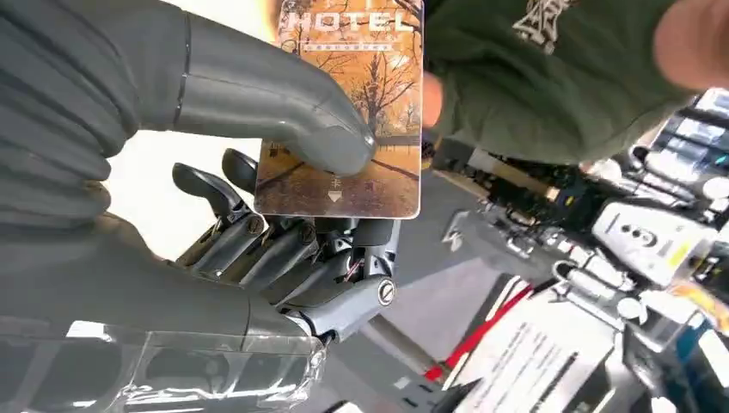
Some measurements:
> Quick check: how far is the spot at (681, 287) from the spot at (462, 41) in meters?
About 1.57 m.
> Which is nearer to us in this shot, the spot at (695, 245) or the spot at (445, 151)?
The spot at (695, 245).
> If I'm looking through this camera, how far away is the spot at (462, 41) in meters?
About 0.65 m.
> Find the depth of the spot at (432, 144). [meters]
About 2.51 m.
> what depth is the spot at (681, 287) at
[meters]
About 1.53 m.
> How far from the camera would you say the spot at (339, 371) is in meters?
About 1.24 m.
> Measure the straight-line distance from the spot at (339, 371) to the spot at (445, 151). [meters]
About 1.75 m.
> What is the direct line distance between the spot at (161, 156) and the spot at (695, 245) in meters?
About 1.93 m.
